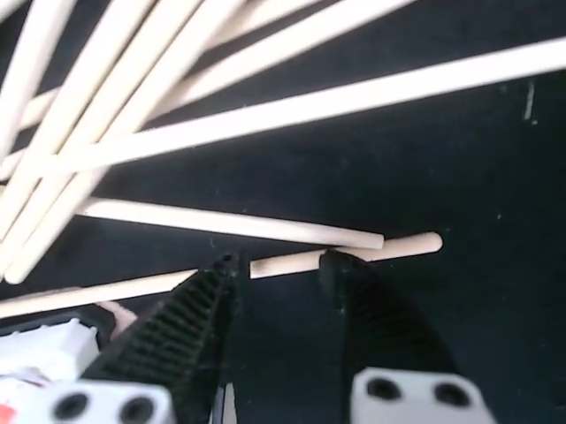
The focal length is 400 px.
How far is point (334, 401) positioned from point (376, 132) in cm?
11.9

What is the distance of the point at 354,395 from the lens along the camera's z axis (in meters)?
0.07

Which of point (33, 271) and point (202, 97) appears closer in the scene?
point (202, 97)

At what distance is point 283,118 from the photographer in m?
0.09

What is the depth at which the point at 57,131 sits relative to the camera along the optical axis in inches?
4.06

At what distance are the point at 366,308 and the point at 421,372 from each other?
2.2 cm

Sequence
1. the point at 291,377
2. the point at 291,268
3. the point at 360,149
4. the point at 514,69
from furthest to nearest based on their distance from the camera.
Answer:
the point at 291,377 → the point at 291,268 → the point at 360,149 → the point at 514,69

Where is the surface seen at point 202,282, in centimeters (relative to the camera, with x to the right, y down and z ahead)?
(-2.5, 2.0, 11.1)

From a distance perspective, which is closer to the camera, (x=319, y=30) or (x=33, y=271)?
(x=319, y=30)

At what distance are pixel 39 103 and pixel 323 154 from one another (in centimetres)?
7.8

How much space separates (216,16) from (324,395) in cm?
14.6

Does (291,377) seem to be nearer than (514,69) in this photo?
No

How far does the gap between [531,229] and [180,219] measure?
101 mm

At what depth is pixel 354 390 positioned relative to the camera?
7.5cm

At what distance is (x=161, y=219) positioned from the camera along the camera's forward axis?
0.12 m

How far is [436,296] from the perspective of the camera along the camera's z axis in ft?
0.42

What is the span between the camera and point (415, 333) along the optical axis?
0.301 feet

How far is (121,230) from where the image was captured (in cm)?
13.0

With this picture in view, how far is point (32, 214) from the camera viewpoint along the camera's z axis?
118mm

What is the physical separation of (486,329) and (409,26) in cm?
10.1

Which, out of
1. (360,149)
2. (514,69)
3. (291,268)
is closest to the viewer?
(514,69)

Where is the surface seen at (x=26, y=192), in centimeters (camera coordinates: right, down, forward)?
(-7.6, -0.6, 11.5)

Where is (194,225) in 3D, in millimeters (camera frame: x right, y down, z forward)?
(-30, 4, 122)
